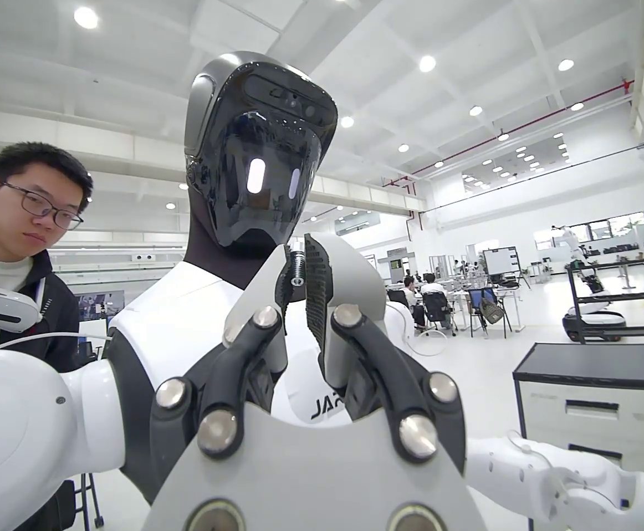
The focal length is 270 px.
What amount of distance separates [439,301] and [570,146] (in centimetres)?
481.1

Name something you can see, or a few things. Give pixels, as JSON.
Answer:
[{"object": "small bolt", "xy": [296, 269]}]

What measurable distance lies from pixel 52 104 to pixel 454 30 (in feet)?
17.906

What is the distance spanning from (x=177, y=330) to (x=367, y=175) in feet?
23.029

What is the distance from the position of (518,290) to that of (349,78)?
4.946 metres

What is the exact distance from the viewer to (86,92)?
3180 millimetres

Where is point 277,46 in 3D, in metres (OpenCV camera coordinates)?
(-0.558, -2.642, 3.014)

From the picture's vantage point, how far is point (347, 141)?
206.05 inches

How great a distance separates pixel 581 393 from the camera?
0.709m

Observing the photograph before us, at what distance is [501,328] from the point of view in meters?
4.459

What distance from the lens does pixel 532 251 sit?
5.847 metres

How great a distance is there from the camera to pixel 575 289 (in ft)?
9.903

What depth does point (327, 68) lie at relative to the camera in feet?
11.494

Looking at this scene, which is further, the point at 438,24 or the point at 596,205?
the point at 596,205

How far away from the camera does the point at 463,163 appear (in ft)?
21.447

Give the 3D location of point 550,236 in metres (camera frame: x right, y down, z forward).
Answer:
(5.020, -0.620, 5.639)

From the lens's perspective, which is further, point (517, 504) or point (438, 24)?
point (438, 24)

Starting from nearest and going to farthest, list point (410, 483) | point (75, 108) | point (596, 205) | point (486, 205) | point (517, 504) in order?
point (410, 483), point (517, 504), point (75, 108), point (596, 205), point (486, 205)
